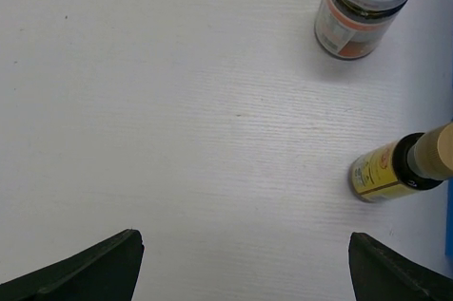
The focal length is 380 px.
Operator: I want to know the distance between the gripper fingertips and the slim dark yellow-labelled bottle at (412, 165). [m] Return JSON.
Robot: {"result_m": 0.122}
